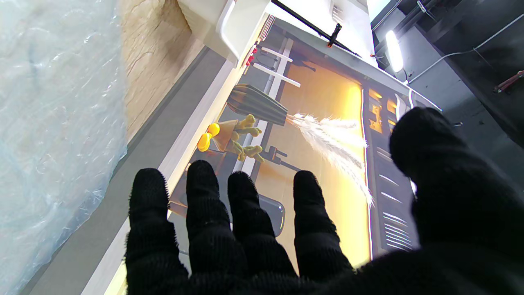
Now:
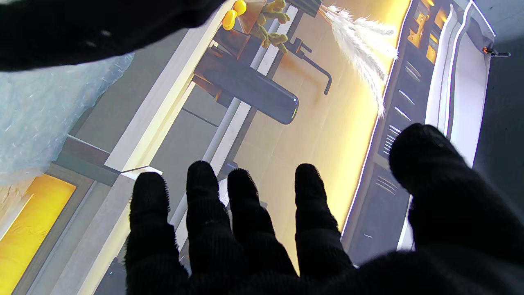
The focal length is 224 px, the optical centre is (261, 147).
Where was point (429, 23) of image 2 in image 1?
[383, 112]
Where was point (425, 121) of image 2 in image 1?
hidden
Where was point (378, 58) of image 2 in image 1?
[350, 149]
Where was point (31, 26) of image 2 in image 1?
moved
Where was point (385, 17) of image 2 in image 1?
[345, 114]
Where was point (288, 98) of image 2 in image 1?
[273, 207]
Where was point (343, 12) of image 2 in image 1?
[307, 117]
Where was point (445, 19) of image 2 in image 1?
[395, 105]
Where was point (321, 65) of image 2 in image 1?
[299, 166]
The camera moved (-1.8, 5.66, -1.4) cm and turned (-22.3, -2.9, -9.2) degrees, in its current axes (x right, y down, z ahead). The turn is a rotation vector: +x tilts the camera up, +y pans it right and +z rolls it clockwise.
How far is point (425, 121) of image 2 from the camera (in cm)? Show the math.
Same point in image 1: hidden, so can't triangulate
Estimated depth ≈ 74.3 cm
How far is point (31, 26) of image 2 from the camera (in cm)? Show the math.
Same point in image 1: it moved, so can't triangulate
Estimated depth ≈ 6.5 cm
